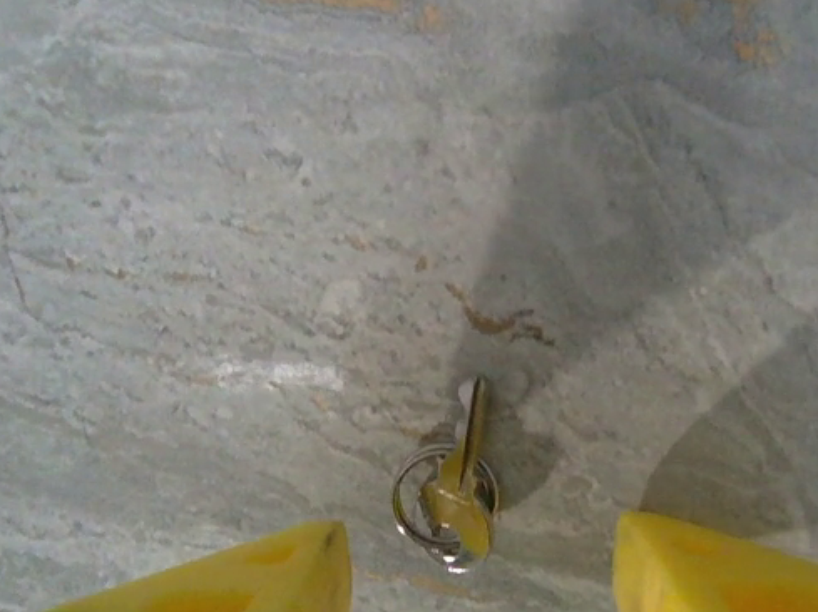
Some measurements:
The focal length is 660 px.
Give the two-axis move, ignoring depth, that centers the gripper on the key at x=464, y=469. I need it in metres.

left 0.003 / up 0.010

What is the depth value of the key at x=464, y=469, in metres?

0.094

